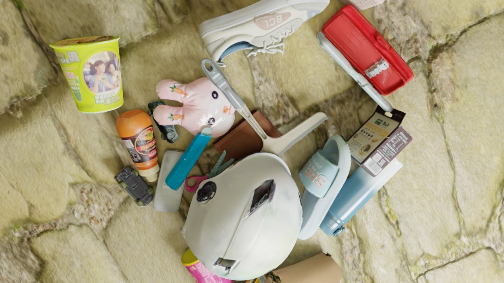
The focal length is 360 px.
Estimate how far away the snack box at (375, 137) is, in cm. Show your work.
Opposite edges: (405, 113), (358, 164)
Physical span across the line of sight ≈ 13.9 cm
Apparent span = √((405 − 358)² + (164 − 113)²) = 69 px
Depth = focal length × physical span / apparent span = 360 × 13.9 / 69 = 72.5 cm
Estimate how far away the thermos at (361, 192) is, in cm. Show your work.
Opposite edges: (395, 158), (325, 232)
Physical span across the line of sight ≈ 22.2 cm
Apparent span = √((395 − 325)² + (232 − 158)²) = 102 px
Depth = focal length × physical span / apparent span = 360 × 22.2 / 102 = 78.4 cm
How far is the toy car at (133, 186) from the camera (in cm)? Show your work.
Opposite edges: (120, 170), (150, 202)
Physical span across the line of sight ≈ 8.8 cm
Apparent span = √((150 − 120)² + (202 − 170)²) = 44 px
Depth = focal length × physical span / apparent span = 360 × 8.8 / 44 = 72.0 cm
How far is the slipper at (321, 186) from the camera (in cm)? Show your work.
Opposite edges: (349, 147), (297, 237)
Physical span across the line of sight ≈ 21.5 cm
Apparent span = √((349 − 297)² + (237 − 147)²) = 104 px
Depth = focal length × physical span / apparent span = 360 × 21.5 / 104 = 74.4 cm
